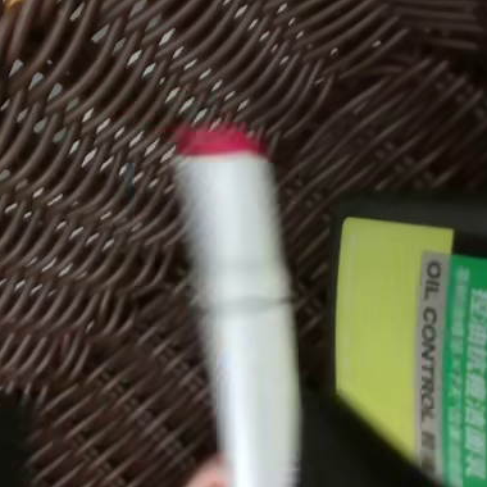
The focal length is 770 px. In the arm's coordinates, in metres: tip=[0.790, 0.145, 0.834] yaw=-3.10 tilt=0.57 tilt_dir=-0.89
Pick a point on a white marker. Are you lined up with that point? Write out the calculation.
White marker: at (237, 303)
Going straight down, the gripper lands at: (242, 374)
Error right in the picture ≈ -0.001 m
Error up in the picture ≈ 0.015 m
Picture right, in the arm's axes = (cos(yaw), sin(yaw)) = (cos(-3.10), sin(-3.10)) = (-0.999, -0.042)
Picture up, in the arm's axes = (-sin(yaw), cos(yaw)) = (0.042, -0.999)
Move = error right · picture right + error up · picture up = -0.001 · (-0.999, -0.042) + 0.015 · (0.042, -0.999) = (0.002, -0.015) m
Target = tip + move = (0.790, 0.145) + (0.002, -0.015) = (0.792, 0.130) m
Distance to move = √(0.002² + (-0.015)²) = 0.015 m
Lined up (within 0.02 m)? 0.015 < 0.02, so yes
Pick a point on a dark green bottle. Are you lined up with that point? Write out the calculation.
Dark green bottle: at (442, 379)
Going straight down, the gripper lands at: (242, 374)
Error right in the picture ≈ 0.041 m
Error up in the picture ≈ 0.004 m
Picture right, in the arm's axes = (cos(yaw), sin(yaw)) = (cos(-3.10), sin(-3.10)) = (-0.999, -0.042)
Picture up, in the arm's axes = (-sin(yaw), cos(yaw)) = (0.042, -0.999)
Move = error right · picture right + error up · picture up = 0.041 · (-0.999, -0.042) + 0.004 · (0.042, -0.999) = (-0.041, -0.006) m
Target = tip + move = (0.790, 0.145) + (-0.041, -0.006) = (0.749, 0.139) m
Distance to move = √((-0.041)² + (-0.006)²) = 0.041 m
Lined up (within 0.02 m)? 0.041 ≥ 0.02, so no
